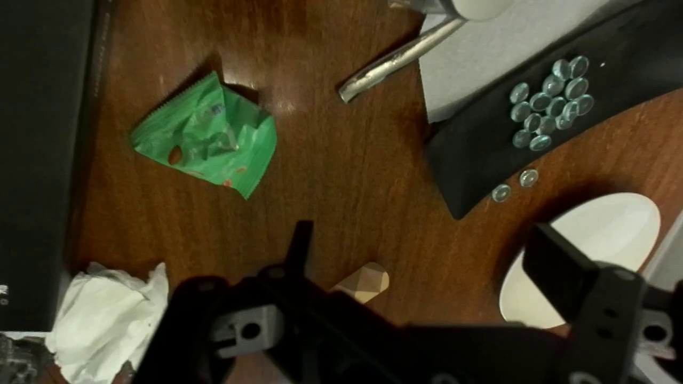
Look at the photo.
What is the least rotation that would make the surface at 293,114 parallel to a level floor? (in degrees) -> 0
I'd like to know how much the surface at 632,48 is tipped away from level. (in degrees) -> 5
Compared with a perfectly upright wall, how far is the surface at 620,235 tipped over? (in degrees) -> 76
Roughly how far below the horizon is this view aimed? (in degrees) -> 54
